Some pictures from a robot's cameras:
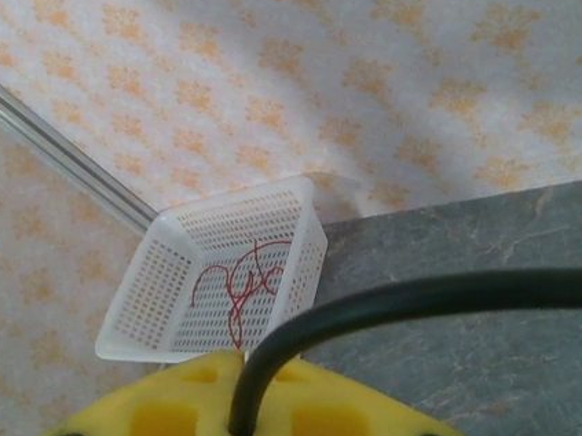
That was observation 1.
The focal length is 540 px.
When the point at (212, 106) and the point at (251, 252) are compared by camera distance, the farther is the point at (251, 252).
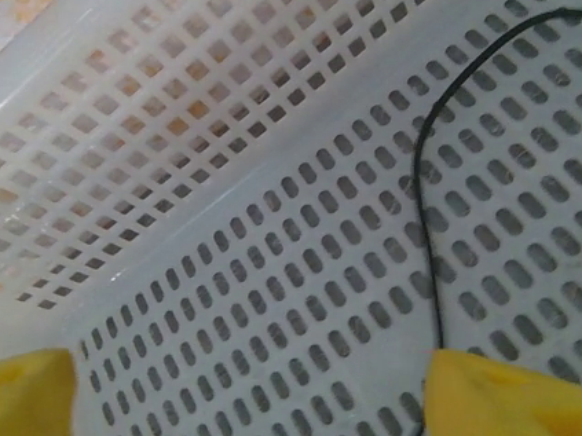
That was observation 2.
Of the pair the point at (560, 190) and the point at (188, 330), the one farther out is the point at (188, 330).
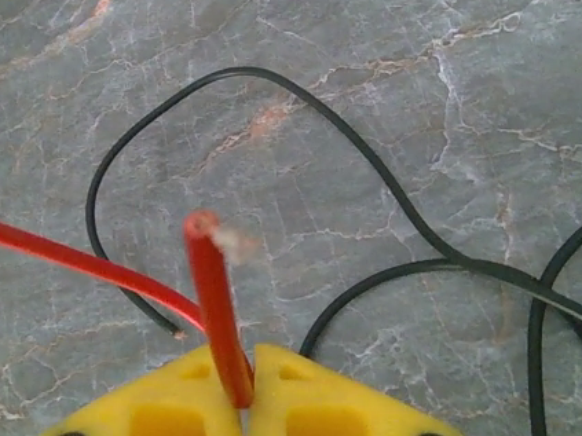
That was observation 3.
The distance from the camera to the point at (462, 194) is 163 mm.
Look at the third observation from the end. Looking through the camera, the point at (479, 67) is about 524 mm away.
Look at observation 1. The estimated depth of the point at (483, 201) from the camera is 670 mm.
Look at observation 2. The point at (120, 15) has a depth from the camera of 160 mm.
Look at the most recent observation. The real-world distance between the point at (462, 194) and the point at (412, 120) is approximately 29 mm.
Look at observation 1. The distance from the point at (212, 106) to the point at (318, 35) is 187 mm.
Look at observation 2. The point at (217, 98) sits 206 mm from the camera.
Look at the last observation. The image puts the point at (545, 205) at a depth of 154 mm.
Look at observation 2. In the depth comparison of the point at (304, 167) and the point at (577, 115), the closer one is the point at (577, 115).
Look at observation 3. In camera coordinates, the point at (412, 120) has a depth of 173 mm.
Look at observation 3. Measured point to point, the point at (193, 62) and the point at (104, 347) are 115 mm apart.
